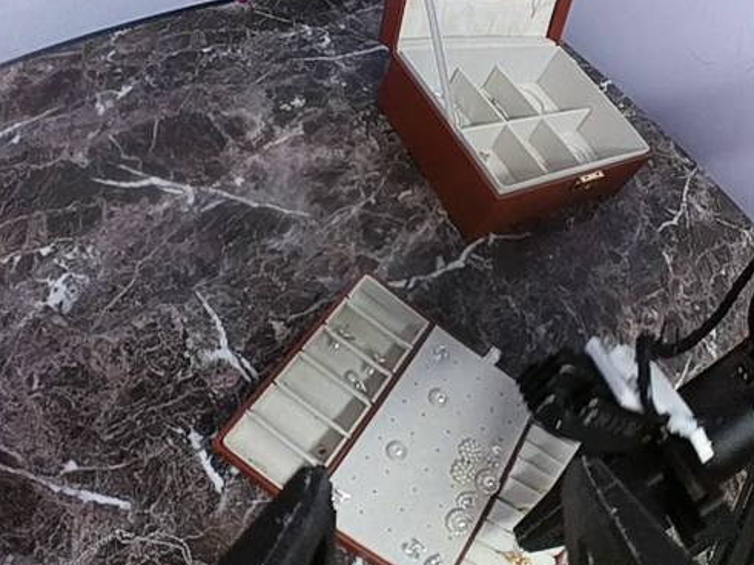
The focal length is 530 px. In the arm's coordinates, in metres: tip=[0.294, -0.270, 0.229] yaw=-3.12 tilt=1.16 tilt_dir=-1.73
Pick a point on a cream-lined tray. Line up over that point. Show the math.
Cream-lined tray: at (436, 456)
Where the gripper would land: (298, 544)
Error right in the image ≈ 0.074 m
Error up in the image ≈ 0.058 m
Image right, in the arm's axes = (cos(yaw), sin(yaw)) = (cos(-3.12), sin(-3.12)) = (-1.000, -0.022)
Image up, in the arm's axes = (-sin(yaw), cos(yaw)) = (0.022, -1.000)
Move = error right × image right + error up × image up = 0.074 × (-1.000, -0.022) + 0.058 × (0.022, -1.000) = (-0.073, -0.060) m
Goal = tip + move = (0.294, -0.270) + (-0.073, -0.060) = (0.221, -0.330) m
Distance to move = √((-0.073)² + (-0.060)²) = 0.094 m
Lined up before the move (within 0.02 m)? 0.094 ≥ 0.02, so no
